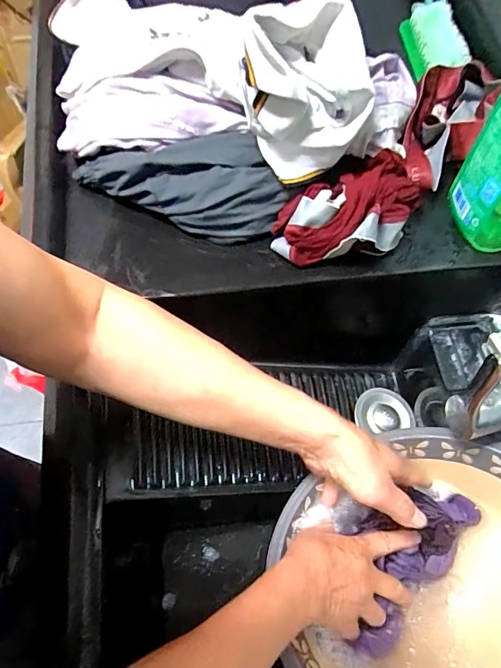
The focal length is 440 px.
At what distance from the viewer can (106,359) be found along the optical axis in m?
0.35

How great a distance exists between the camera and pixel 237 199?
1.545 feet

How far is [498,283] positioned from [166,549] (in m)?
0.53

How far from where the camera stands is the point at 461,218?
50.0 cm

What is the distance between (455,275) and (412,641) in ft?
1.31

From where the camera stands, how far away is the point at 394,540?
0.43 metres

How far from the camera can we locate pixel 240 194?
1.544 ft

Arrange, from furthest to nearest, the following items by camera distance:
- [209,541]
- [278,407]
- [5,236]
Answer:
[209,541]
[278,407]
[5,236]

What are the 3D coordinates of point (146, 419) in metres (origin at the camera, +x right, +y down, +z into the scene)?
(-0.114, 0.103, 0.466)

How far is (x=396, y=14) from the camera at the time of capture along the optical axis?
2.277 ft

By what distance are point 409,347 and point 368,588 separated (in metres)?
0.31

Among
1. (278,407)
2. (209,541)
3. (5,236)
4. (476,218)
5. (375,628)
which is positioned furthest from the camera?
(209,541)

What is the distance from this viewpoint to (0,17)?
3.122ft

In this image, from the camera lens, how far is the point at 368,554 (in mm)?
408

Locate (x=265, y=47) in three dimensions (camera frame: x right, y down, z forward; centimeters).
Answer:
(1.2, -21.9, 41.4)

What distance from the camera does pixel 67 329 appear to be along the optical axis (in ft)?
1.06

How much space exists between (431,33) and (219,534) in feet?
2.27

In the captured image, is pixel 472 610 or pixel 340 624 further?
pixel 472 610

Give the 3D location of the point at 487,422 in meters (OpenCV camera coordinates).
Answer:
(0.226, 0.093, 0.405)

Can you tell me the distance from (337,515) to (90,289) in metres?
0.35

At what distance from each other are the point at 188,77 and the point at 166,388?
0.30m

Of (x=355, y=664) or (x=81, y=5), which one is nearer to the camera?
(x=355, y=664)

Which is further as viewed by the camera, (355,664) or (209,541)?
(209,541)
